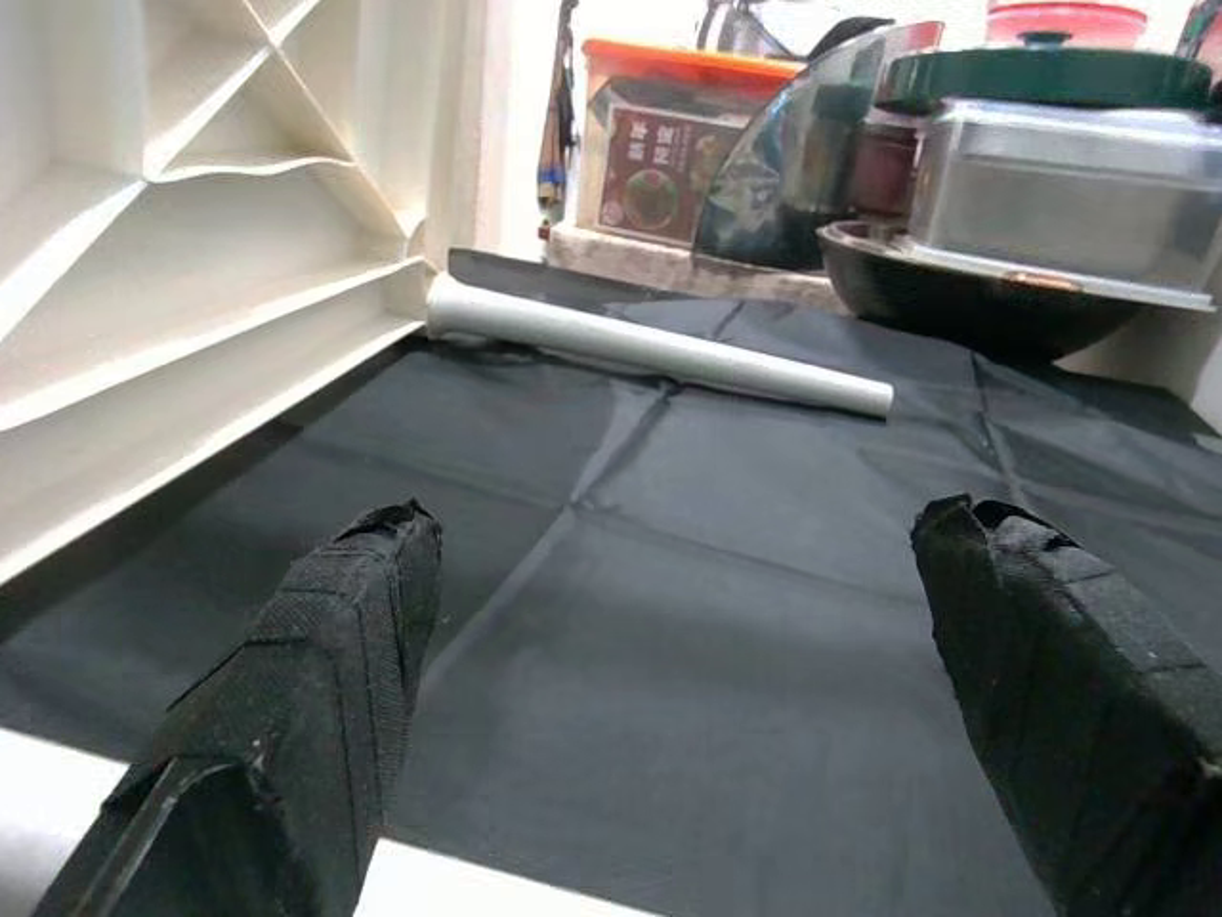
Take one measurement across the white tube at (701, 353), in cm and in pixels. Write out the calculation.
Physical span ≈ 35.6 cm
Opposite edges: (429, 303), (893, 389)
Span in the image = √((893 - 429)² + (389 - 303)²) = 472 px
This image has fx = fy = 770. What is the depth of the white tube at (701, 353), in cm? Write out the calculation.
Depth = focal length × physical span / span in the image = 770 × 35.6 / 472 = 58.1 cm
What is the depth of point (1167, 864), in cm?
6.2
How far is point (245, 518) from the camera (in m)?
0.334
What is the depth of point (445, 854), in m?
0.199
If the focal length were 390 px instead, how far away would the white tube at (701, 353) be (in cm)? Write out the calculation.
Depth = focal length × physical span / span in the image = 390 × 35.6 / 472 = 29.4 cm
